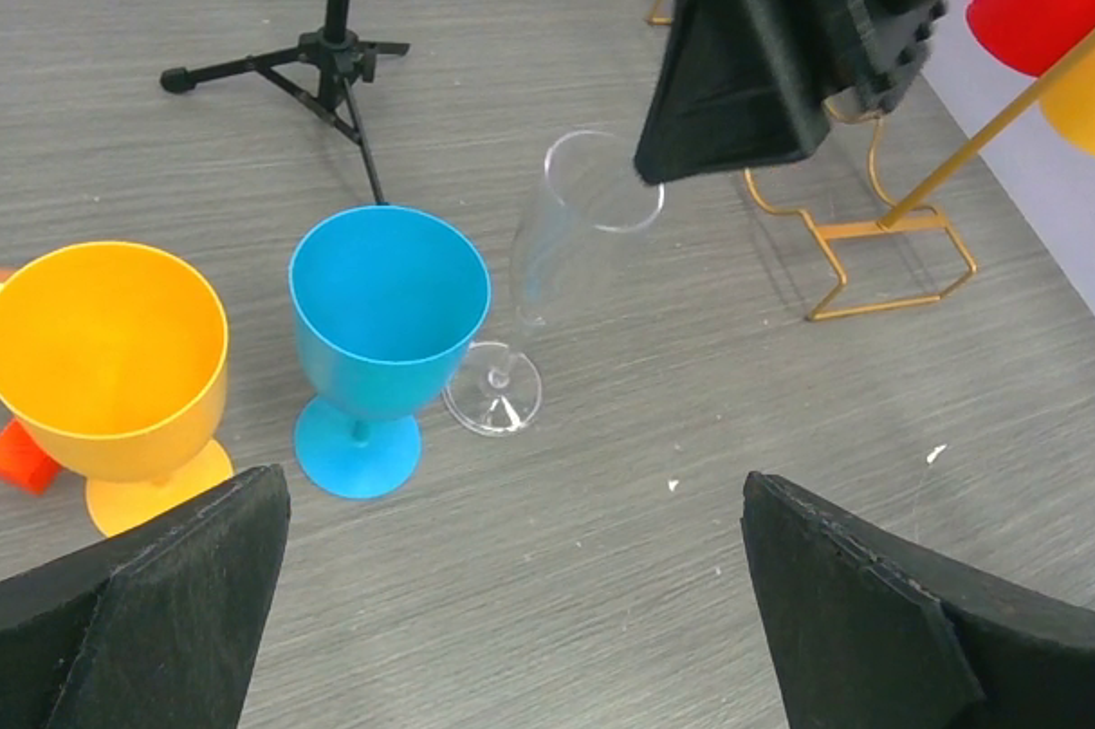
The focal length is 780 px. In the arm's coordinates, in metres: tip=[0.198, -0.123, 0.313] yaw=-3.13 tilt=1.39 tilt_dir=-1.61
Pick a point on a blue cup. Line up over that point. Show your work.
Blue cup: pixel (385, 269)
Where the gripper would land: (356, 697)
Gap right in the picture ≈ -0.017 m (as if seen from straight overhead; perspective puts the point's pixel right of the landing spot)
Gap up in the picture ≈ 0.179 m
Picture right, in the arm's axes = (cos(yaw), sin(yaw)) = (cos(-3.13), sin(-3.13)) = (-1.000, -0.012)
Picture up, in the arm's axes = (-sin(yaw), cos(yaw)) = (0.012, -1.000)
Move = gap right × picture right + gap up × picture up = -0.017 × (-1.000, -0.012) + 0.179 × (0.012, -1.000) = (0.019, -0.179) m
New position = tip + move = (0.198, -0.123) + (0.019, -0.179) = (0.217, -0.302) m
Distance to move = √(0.019² + (-0.179)²) = 0.180 m
Lined up already (within 0.02 m)? 0.180 ≥ 0.02, so no
